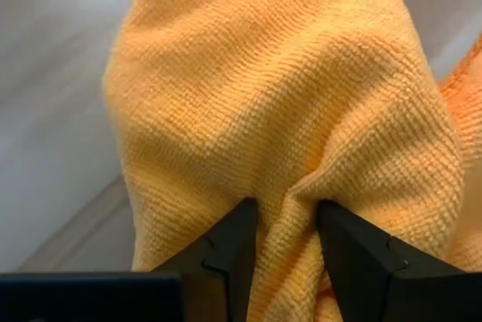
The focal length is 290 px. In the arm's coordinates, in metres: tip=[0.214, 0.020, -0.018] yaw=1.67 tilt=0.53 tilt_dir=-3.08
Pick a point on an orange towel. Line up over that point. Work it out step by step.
Orange towel: at (285, 201)
Spot straight below the gripper: (292, 214)
Error right in the picture ≈ -0.003 m
Error up in the picture ≈ 0.004 m
Picture right, in the arm's axes = (cos(yaw), sin(yaw)) = (cos(1.67), sin(1.67)) = (-0.099, 0.995)
Picture up, in the arm's axes = (-sin(yaw), cos(yaw)) = (-0.995, -0.099)
Move = error right × picture right + error up × picture up = -0.003 × (-0.099, 0.995) + 0.004 × (-0.995, -0.099) = (-0.004, -0.003) m
Target = tip + move = (0.214, 0.020) + (-0.004, -0.003) = (0.210, 0.017) m
Distance to move = √((-0.004)² + (-0.003)²) = 0.005 m
Lined up already (within 0.02 m)? 0.005 < 0.02, so yes
